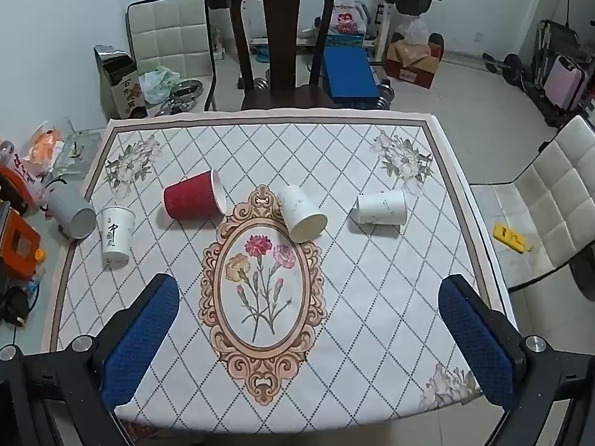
- How far does the camera sit from the red paper cup at pixel (199, 196)?
- 52.8 centimeters
- How much jaw opening does the red paper cup at pixel (199, 196) require?
- 7.4 centimeters
